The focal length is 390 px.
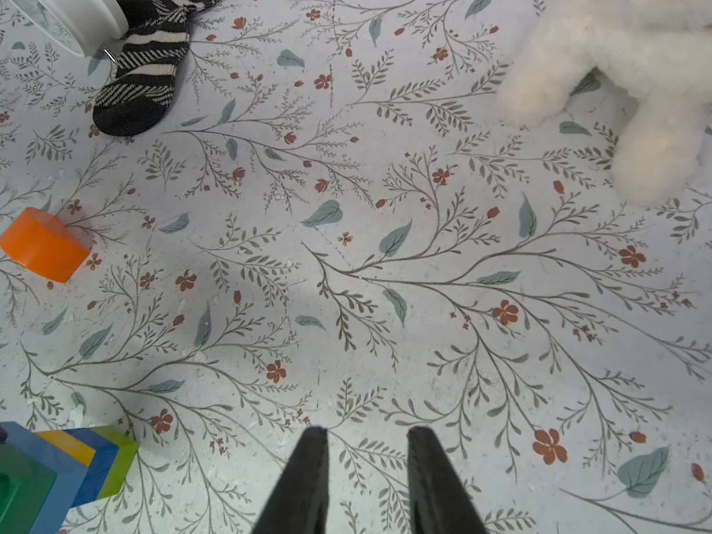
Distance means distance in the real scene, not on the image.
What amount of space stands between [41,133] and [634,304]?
0.556m

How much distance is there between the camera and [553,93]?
26.7cm

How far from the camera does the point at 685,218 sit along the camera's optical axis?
25.5 centimetres

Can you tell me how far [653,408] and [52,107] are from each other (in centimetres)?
58.8

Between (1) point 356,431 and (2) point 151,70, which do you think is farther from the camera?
(2) point 151,70

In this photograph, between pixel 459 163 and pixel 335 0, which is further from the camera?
pixel 335 0

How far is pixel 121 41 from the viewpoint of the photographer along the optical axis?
1.368 feet

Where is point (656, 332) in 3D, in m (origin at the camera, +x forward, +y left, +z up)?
(0.243, -0.190, -0.038)

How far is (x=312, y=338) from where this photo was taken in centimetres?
28.8

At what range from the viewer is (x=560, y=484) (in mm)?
235

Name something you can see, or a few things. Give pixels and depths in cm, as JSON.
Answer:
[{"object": "bench", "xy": [416, 280], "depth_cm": 28.3}]

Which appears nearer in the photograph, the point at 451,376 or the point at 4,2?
the point at 451,376

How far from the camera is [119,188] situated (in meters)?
0.364

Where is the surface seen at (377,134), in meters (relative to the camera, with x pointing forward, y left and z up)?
(0.323, -0.019, 0.106)

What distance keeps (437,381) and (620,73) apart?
212mm

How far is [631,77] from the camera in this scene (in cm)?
21.6

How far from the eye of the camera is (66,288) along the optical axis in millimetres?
345

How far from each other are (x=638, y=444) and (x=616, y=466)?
0.058 ft
